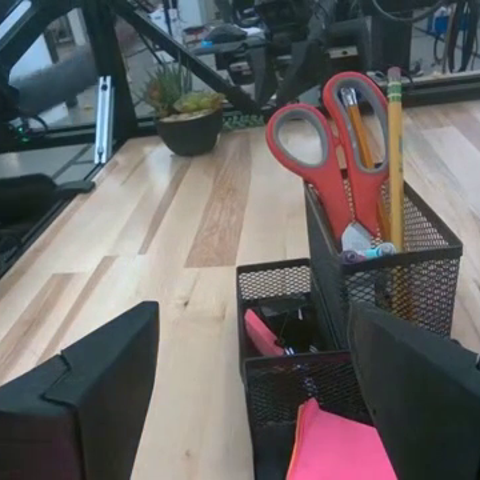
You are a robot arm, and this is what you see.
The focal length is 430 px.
To be level with the scissors, the gripper must still advance 16.1 centimetres.
To be level with the organizer at (406, 282), the gripper must still advance 7.8 centimetres.
Relative to the jaws, the side-to-side position of the scissors is 5.4 centimetres right.
Compared with the jaws, the organizer at (406, 282) is off to the right.
